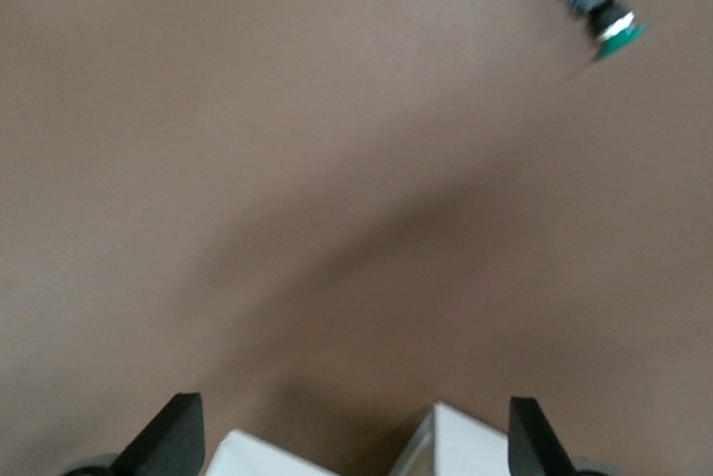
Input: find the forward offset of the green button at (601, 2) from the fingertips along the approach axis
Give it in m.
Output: 0.261 m
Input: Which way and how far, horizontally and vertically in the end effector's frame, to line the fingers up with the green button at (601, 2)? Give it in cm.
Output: Right 17.3 cm; up 20.0 cm
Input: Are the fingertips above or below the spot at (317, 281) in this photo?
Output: Below
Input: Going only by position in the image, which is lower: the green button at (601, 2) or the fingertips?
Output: The fingertips
